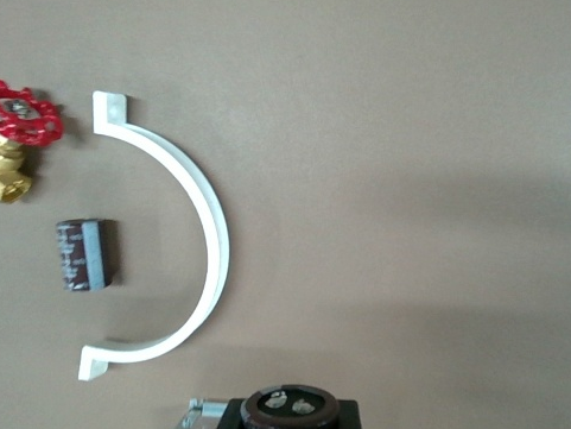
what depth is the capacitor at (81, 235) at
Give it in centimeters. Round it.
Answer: about 30 cm
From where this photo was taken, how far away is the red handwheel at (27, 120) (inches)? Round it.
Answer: about 11 in
